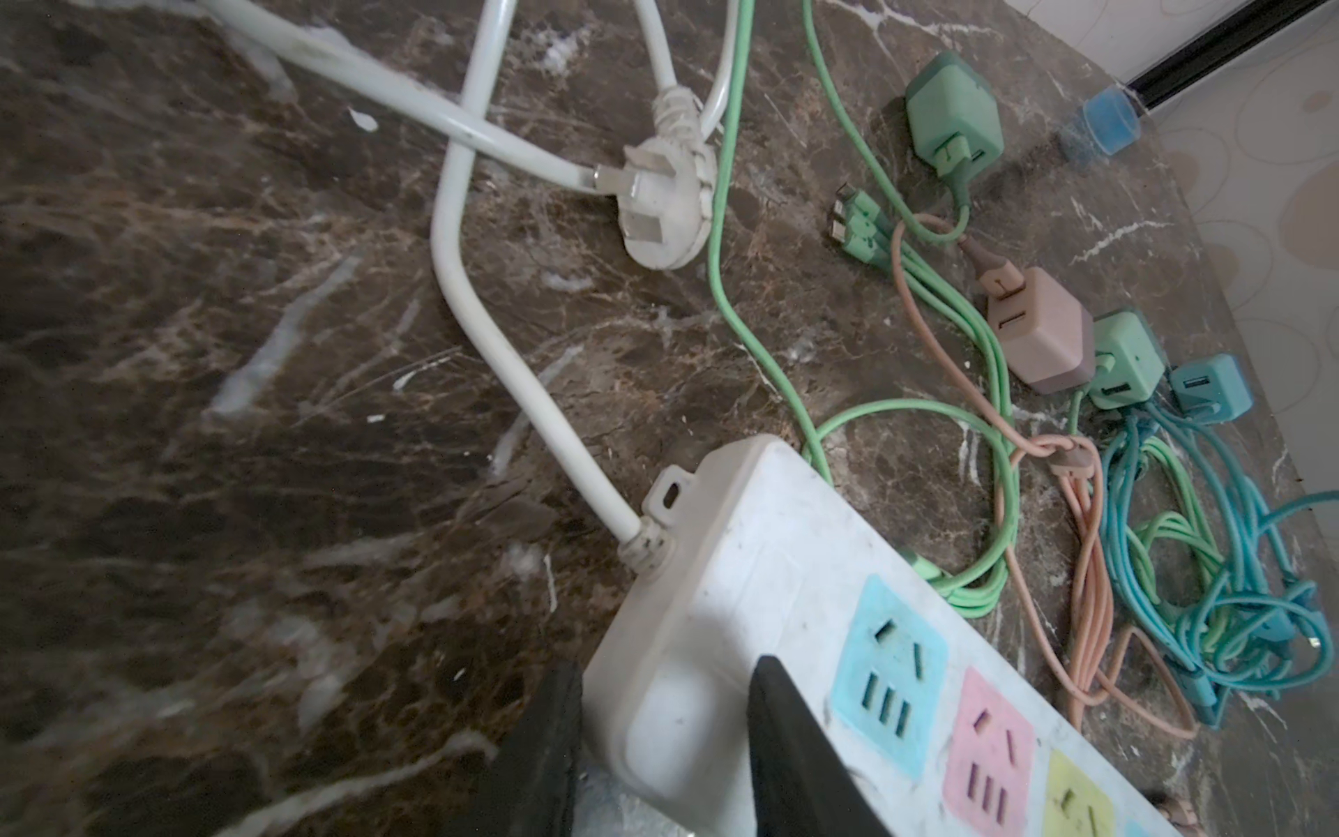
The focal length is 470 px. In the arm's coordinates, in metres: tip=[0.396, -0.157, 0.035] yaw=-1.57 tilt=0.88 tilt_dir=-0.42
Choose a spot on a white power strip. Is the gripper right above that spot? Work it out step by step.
White power strip: at (778, 577)
Where the gripper would land: (659, 690)
Gap right in the image ≈ 0.027 m
Gap up in the image ≈ 0.020 m
Image right, in the arm's axes = (cos(yaw), sin(yaw)) = (cos(-1.57), sin(-1.57)) = (0.001, -1.000)
Image up, in the arm's axes = (-sin(yaw), cos(yaw)) = (1.000, 0.001)
Move = gap right * image right + gap up * image up = 0.027 * (0.001, -1.000) + 0.020 * (1.000, 0.001) = (0.020, -0.027) m
New position = tip + move = (0.396, -0.157) + (0.020, -0.027) = (0.416, -0.184) m
Distance to move = sqrt(0.020^2 + (-0.027)^2) = 0.034 m
Lined up (within 0.02 m)? 0.034 >= 0.02, so no
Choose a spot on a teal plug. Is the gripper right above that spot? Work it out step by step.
Teal plug: at (950, 100)
Where the gripper would land: (659, 690)
Gap right in the image ≈ 0.155 m
Gap up in the image ≈ 0.227 m
Image right, in the arm's axes = (cos(yaw), sin(yaw)) = (cos(-1.57), sin(-1.57)) = (0.001, -1.000)
Image up, in the arm's axes = (-sin(yaw), cos(yaw)) = (1.000, 0.001)
Move = gap right * image right + gap up * image up = 0.155 * (0.001, -1.000) + 0.227 * (1.000, 0.001) = (0.227, -0.155) m
New position = tip + move = (0.396, -0.157) + (0.227, -0.155) = (0.623, -0.312) m
Distance to move = sqrt(0.227^2 + (-0.155)^2) = 0.275 m
Lined up (within 0.02 m)? 0.275 >= 0.02, so no
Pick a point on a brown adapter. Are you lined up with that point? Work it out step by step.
Brown adapter: at (1039, 321)
Where the gripper would land: (659, 690)
Gap right in the image ≈ 0.193 m
Gap up in the image ≈ 0.125 m
Image right, in the arm's axes = (cos(yaw), sin(yaw)) = (cos(-1.57), sin(-1.57)) = (0.001, -1.000)
Image up, in the arm's axes = (-sin(yaw), cos(yaw)) = (1.000, 0.001)
Move = gap right * image right + gap up * image up = 0.193 * (0.001, -1.000) + 0.125 * (1.000, 0.001) = (0.125, -0.193) m
New position = tip + move = (0.396, -0.157) + (0.125, -0.193) = (0.521, -0.350) m
Distance to move = sqrt(0.125^2 + (-0.193)^2) = 0.230 m
Lined up (within 0.02 m)? 0.230 >= 0.02, so no
